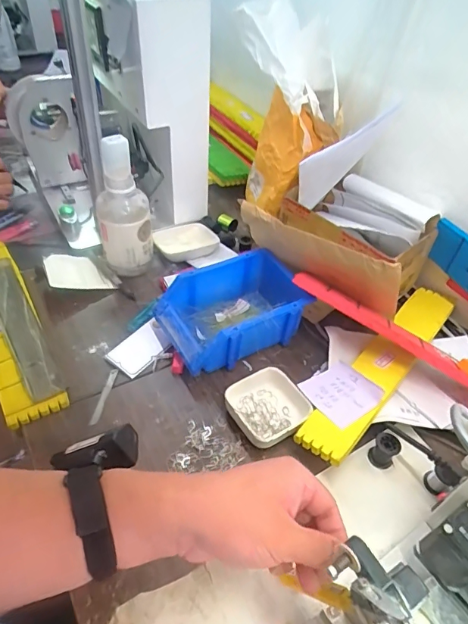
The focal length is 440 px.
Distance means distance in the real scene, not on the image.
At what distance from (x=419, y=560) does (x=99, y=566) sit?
0.843 ft

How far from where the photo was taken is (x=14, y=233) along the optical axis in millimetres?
755

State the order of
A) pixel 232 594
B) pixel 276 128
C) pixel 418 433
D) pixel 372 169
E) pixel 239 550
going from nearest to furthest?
pixel 239 550 → pixel 232 594 → pixel 418 433 → pixel 276 128 → pixel 372 169

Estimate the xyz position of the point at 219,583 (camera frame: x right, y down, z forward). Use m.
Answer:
(-0.013, 0.246, 0.394)

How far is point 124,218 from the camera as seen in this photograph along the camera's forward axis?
2.066 ft

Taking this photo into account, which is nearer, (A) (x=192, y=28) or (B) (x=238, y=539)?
(B) (x=238, y=539)

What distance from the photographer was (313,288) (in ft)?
1.796

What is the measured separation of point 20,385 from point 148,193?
1.316 ft

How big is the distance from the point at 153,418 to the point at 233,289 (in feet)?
0.711

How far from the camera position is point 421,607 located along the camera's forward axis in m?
0.357

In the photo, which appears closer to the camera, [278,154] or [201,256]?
[278,154]

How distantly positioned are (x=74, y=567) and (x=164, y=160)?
57.3cm

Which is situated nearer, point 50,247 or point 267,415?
point 267,415

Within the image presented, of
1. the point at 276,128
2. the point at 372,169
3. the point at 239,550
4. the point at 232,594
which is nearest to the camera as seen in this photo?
the point at 239,550

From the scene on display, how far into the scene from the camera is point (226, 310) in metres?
0.614

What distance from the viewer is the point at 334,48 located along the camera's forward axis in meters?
0.591

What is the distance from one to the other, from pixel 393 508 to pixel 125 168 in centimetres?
52.3

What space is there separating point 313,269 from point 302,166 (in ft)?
0.441

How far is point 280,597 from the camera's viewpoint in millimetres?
387

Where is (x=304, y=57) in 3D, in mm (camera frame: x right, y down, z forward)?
(94, -342, 586)

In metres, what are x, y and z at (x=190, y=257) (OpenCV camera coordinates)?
(-0.070, -0.087, 0.703)

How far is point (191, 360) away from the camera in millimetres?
518

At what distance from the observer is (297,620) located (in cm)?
37.4
